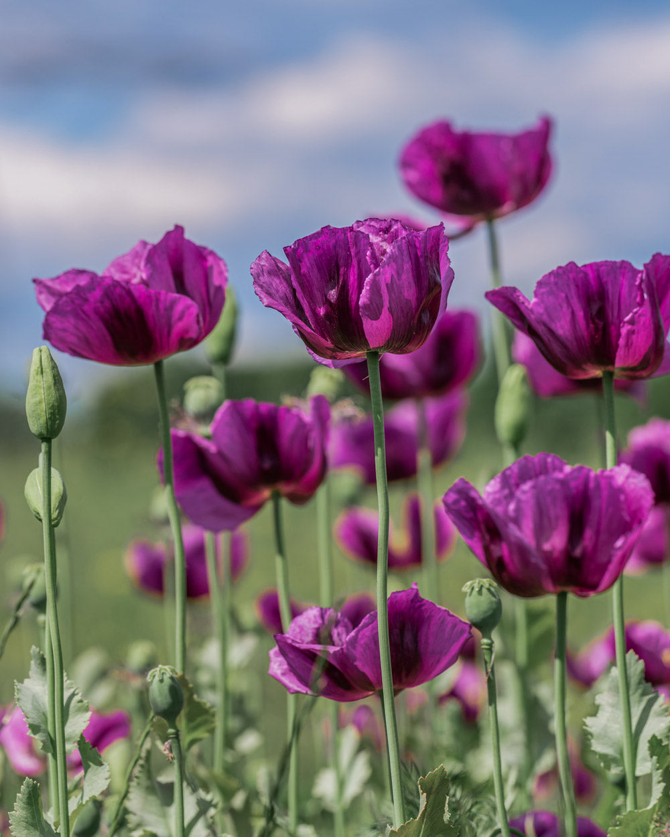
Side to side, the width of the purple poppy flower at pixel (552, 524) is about 3 inches.
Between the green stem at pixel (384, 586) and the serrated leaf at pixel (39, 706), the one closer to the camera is the green stem.
